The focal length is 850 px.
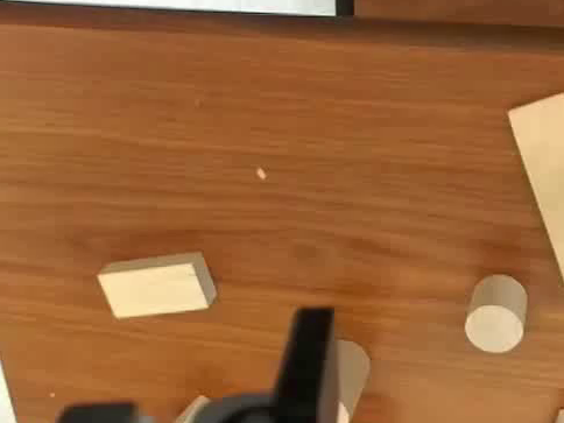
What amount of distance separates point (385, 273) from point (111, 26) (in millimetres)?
188

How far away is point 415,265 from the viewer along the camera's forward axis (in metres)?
0.453

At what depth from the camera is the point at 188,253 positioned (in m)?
0.500

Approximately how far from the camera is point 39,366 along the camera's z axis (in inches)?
22.95

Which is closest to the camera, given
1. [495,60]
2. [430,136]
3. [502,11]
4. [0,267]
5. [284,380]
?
[284,380]

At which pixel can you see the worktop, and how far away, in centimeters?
(336, 110), 42.7 centimeters

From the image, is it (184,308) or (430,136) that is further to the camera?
(184,308)

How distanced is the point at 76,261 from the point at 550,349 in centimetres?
28.1

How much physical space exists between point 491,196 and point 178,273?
0.594ft

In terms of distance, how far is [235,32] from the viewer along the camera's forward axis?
1.408 ft

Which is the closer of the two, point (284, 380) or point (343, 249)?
point (284, 380)

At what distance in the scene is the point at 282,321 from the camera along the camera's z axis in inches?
19.68

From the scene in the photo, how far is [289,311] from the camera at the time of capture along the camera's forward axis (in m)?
0.496

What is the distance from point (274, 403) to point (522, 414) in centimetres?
38.8

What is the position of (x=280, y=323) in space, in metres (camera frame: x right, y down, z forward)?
(0.000, 0.065, 0.502)

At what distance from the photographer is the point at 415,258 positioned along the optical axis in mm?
451

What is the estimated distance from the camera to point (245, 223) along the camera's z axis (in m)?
0.478

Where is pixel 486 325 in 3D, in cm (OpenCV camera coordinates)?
(10.2, 5.7, 41.7)
